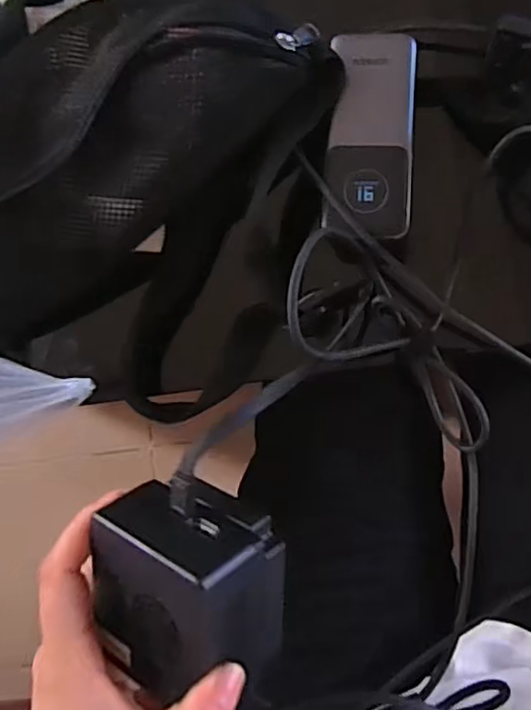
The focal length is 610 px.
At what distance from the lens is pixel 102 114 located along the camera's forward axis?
36.5 centimetres

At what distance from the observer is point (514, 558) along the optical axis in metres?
0.409

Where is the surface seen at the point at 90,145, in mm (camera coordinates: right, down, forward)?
(-101, -126, 371)

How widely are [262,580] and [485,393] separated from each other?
22.4 centimetres

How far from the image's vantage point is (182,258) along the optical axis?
431 millimetres

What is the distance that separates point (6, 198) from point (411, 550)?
35.6cm

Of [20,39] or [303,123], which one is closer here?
[303,123]

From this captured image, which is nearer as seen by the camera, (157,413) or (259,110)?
(259,110)

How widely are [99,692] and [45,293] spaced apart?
239 millimetres

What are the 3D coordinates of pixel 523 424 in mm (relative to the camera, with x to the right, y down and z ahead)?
(181, 47, 413)

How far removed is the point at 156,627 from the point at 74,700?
0.132ft

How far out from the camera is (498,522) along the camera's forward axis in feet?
1.371

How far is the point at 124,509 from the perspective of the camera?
298 millimetres

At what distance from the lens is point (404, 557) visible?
1.478ft

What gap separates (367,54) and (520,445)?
280mm

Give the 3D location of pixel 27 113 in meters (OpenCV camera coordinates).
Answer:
(-0.150, -0.157, 0.404)

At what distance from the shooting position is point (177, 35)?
33.8cm

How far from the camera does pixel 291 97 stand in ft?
1.192

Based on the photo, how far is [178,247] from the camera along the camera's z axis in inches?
16.83

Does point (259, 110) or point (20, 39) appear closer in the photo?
point (259, 110)

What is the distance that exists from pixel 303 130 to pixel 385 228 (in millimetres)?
79
